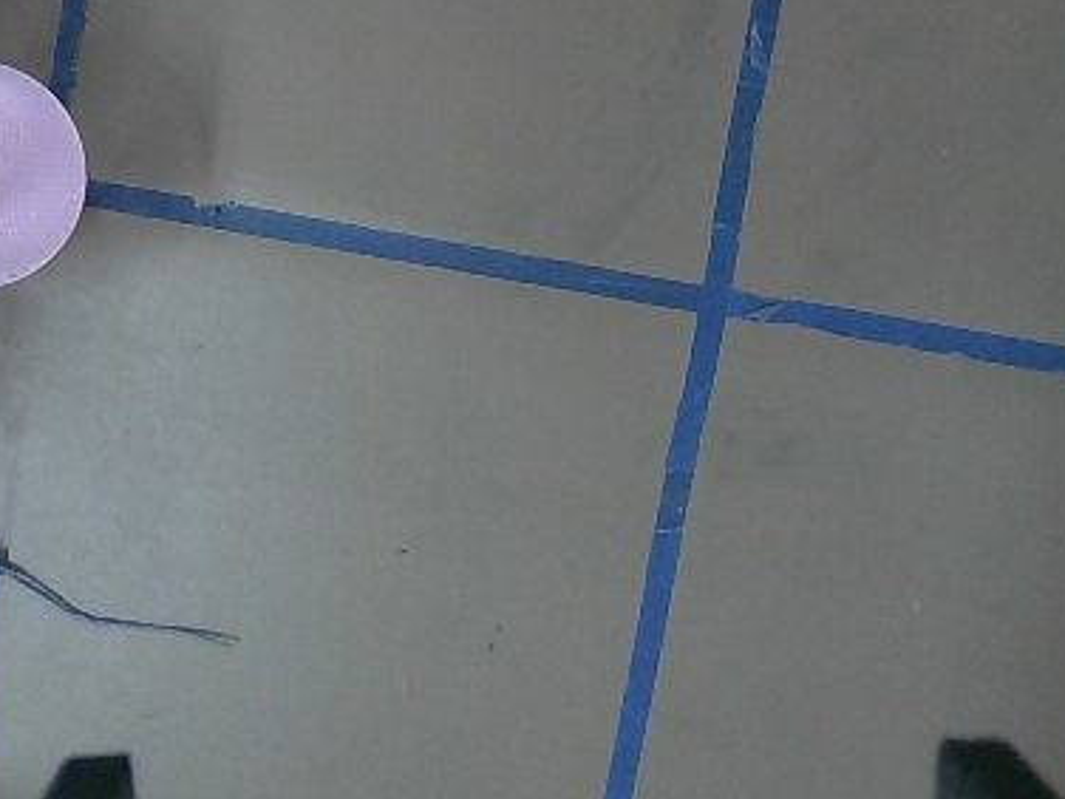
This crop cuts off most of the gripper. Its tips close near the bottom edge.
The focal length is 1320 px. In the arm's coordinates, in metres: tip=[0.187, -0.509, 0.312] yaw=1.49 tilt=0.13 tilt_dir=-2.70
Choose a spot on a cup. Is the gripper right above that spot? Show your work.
Cup: at (26, 188)
Where the gripper would land: (526, 463)
Error right in the image: about -0.158 m
Error up in the image: about 0.099 m
Image right, in the arm's axes = (cos(yaw), sin(yaw)) = (cos(1.49), sin(1.49)) = (0.081, 0.997)
Image up, in the arm's axes = (-sin(yaw), cos(yaw)) = (-0.997, 0.081)
Move = error right * image right + error up * image up = -0.158 * (0.081, 0.997) + 0.099 * (-0.997, 0.081) = (-0.112, -0.150) m
Goal = tip + move = (0.187, -0.509) + (-0.112, -0.150) = (0.075, -0.659) m
Length of the move = sqrt((-0.112)^2 + (-0.150)^2) = 0.187 m
Lined up (within 0.02 m)? 0.187 >= 0.02, so no
